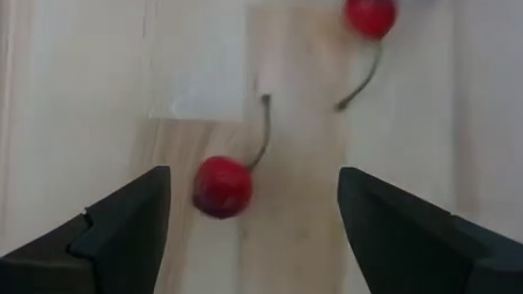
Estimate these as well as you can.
To line the gripper up with the cherry at pixel (223, 184), it needs to move 9 millimetres to the left.
The forward offset of the cherry at pixel (223, 184) from the gripper's fingertips along the tool axis is 20 millimetres.
According to the wrist camera, the cherry at pixel (223, 184) sits relative to the claw's center line at 12 millimetres down.
